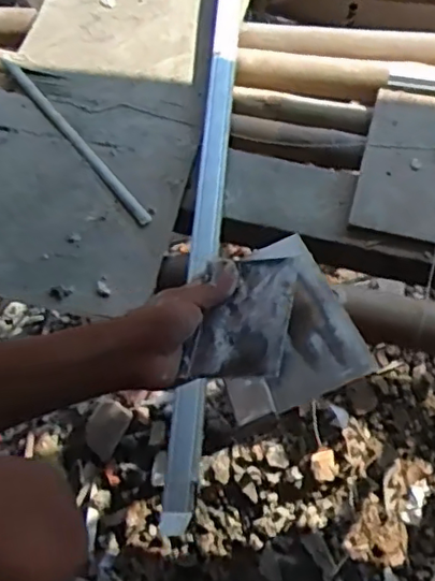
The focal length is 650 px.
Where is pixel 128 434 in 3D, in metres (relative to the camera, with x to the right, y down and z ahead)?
(-0.326, 0.529, 2.458)

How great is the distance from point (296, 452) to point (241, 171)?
1410 mm

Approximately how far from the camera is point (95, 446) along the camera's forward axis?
249.7 cm

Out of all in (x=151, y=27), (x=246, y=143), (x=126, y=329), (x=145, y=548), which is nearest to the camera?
(x=126, y=329)

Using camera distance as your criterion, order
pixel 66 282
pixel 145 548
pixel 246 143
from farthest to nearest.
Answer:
1. pixel 145 548
2. pixel 246 143
3. pixel 66 282

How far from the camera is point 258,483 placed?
2.21 meters

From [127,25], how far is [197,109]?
248mm

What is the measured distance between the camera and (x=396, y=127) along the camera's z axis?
93.7 centimetres

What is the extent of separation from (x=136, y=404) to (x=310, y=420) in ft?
2.26

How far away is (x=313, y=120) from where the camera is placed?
1002 millimetres

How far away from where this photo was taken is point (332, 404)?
2.06 m

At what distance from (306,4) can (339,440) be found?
137.1 centimetres

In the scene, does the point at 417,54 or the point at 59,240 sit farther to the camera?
the point at 417,54

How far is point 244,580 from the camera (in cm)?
224.0

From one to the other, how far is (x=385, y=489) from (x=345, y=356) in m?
1.76

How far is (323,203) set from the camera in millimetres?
917

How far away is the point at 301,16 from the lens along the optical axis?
121.7 cm

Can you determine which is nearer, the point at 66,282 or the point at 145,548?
the point at 66,282

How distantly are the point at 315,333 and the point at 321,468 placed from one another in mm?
1692

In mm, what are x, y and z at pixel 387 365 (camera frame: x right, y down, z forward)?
(537, 238, 2051)

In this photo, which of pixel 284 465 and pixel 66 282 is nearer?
pixel 66 282

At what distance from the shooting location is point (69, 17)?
111.5 cm

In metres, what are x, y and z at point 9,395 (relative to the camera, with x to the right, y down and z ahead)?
(-0.151, 0.076, 0.488)
